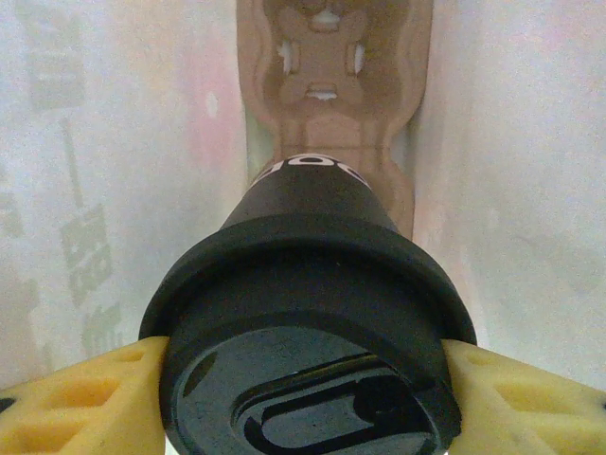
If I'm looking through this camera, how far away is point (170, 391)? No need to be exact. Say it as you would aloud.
seventy-five millimetres
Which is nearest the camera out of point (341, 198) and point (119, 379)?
point (119, 379)
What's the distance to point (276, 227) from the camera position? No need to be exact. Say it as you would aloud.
seventy-nine millimetres
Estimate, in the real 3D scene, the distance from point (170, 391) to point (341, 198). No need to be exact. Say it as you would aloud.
sixty-six millimetres
